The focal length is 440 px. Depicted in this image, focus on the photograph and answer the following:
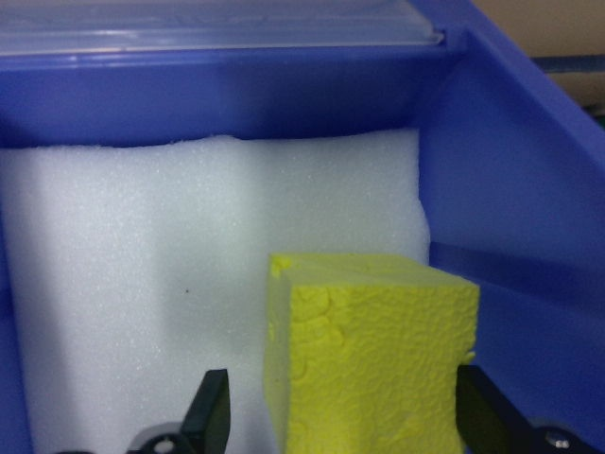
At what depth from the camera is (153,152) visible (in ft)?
0.57

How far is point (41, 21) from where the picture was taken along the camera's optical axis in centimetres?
14.0

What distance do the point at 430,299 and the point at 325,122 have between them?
0.285 ft

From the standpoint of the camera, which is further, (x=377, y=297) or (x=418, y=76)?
(x=418, y=76)

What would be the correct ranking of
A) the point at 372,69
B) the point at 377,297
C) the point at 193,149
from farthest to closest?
1. the point at 193,149
2. the point at 372,69
3. the point at 377,297

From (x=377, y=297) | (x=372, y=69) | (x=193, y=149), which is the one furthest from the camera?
(x=193, y=149)

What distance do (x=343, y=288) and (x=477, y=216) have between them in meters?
0.07

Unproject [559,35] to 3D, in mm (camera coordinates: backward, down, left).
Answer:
(-232, -102, -134)

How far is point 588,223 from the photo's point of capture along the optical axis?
114 millimetres

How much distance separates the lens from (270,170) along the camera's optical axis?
18.2 centimetres

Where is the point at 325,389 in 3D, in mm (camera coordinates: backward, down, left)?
(-128, 47, -6)

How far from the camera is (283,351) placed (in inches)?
5.35

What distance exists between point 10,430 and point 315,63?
0.17m

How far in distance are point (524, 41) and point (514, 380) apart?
175mm

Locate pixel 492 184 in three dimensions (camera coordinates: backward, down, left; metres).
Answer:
(-0.149, -0.014, -0.064)

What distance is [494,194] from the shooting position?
149 mm

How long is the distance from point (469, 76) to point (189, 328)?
14.4cm

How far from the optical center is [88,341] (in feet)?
0.57

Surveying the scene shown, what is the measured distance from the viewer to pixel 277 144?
0.18 m

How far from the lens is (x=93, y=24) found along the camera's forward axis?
0.464 feet

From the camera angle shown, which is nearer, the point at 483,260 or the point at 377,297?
the point at 377,297

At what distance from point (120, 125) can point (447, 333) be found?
0.449 ft
